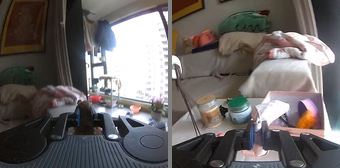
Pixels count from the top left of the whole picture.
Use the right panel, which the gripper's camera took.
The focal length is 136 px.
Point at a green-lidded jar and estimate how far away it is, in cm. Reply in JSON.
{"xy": [239, 112], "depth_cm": 41.2}
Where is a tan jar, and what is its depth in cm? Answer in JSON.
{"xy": [211, 112], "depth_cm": 42.7}
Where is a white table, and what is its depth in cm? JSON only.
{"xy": [178, 129], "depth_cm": 45.9}
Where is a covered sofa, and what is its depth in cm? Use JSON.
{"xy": [218, 80], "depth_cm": 113.5}
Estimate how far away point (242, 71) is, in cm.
120.8
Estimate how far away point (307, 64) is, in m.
0.577
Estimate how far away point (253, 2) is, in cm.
116.0
